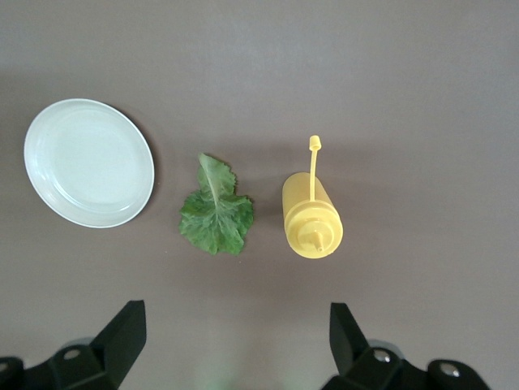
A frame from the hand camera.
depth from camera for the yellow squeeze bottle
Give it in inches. 13.2
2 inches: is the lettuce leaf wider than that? yes
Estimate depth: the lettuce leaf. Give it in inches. 19.4
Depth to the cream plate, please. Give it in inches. 19.3
